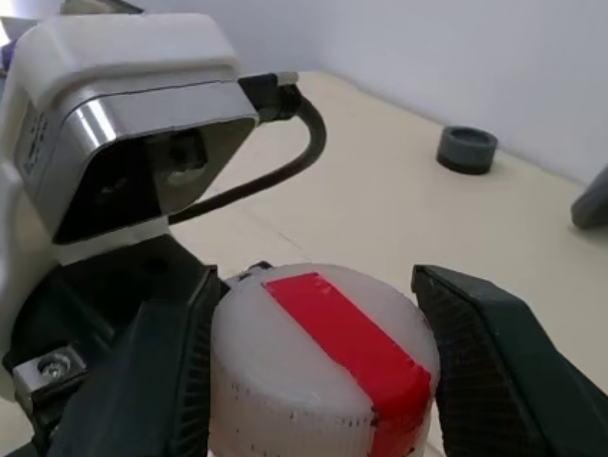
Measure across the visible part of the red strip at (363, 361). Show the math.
True span ≈ 3.2 cm
Opposite edges: (315, 273), (411, 447)
Span in the image = √((411 − 315)² + (447 − 273)²) = 199 px
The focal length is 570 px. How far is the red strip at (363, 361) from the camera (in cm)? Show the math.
Distance = focal length × true span ÷ span in the image = 570 × 3.2 ÷ 199 = 9.2 cm
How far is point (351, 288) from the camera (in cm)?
9.7
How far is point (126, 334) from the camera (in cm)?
7.7
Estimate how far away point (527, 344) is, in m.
0.072
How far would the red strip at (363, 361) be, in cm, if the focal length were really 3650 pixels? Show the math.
Distance = focal length × true span ÷ span in the image = 3650 × 3.2 ÷ 199 = 58.7 cm
